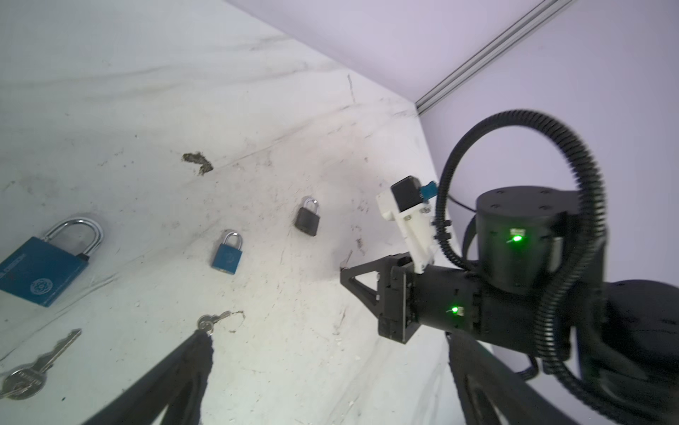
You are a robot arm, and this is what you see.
Along the camera axes (x right, y up, z backward), how far is the silver shackle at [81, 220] from the camera in each direction? Give signed values in cm.
=> (-21.1, -0.9, -20.0)
